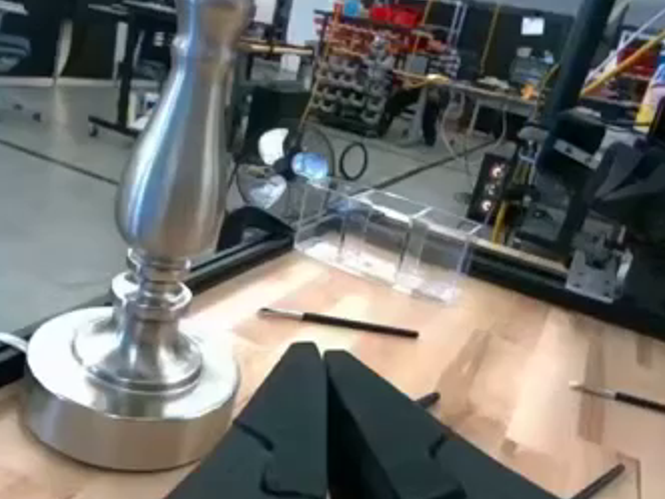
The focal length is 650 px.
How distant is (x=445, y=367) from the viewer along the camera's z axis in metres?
0.407

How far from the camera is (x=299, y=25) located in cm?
374.9

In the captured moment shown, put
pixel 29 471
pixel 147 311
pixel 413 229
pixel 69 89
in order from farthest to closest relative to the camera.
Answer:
pixel 69 89, pixel 413 229, pixel 147 311, pixel 29 471

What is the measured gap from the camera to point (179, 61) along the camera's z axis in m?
0.295

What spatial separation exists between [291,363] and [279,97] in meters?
3.095

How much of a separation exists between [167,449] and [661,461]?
271 mm

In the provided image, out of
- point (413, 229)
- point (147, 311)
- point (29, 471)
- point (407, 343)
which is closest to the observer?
point (29, 471)

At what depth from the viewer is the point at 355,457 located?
79 millimetres

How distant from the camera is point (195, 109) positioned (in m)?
0.297

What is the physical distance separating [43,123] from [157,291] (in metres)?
3.100

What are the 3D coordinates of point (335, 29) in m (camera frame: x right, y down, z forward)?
(0.006, -1.209, 3.598)

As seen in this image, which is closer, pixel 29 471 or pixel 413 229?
pixel 29 471

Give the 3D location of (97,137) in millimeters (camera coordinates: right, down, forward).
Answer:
(-1134, -539, 3028)

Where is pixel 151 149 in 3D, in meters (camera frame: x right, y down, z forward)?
(-0.085, -0.047, 0.298)

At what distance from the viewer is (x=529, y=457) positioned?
0.349 meters

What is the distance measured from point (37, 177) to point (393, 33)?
2.101 metres

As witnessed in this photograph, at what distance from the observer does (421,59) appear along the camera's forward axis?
12.053ft

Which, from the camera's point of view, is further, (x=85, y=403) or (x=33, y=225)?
(x=33, y=225)

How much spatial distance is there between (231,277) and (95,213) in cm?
201.6

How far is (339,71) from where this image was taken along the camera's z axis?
3524 mm

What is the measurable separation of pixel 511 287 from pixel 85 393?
1.225 feet

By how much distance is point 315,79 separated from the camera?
10.715 ft

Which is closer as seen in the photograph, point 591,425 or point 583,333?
point 591,425
